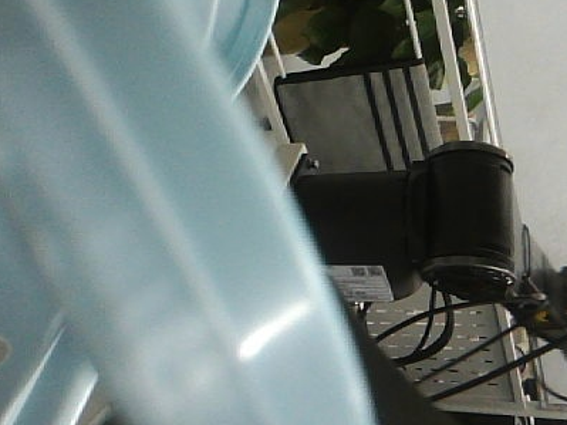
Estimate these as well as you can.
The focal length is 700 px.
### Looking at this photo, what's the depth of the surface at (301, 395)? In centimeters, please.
6.5 cm.

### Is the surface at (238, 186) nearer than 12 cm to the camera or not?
Yep.

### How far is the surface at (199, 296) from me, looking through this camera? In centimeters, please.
6.5 cm.

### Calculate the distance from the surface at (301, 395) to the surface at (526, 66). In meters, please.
1.069 m.

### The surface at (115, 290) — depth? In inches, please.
2.6 in.

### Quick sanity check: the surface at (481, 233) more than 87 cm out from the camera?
Nope.

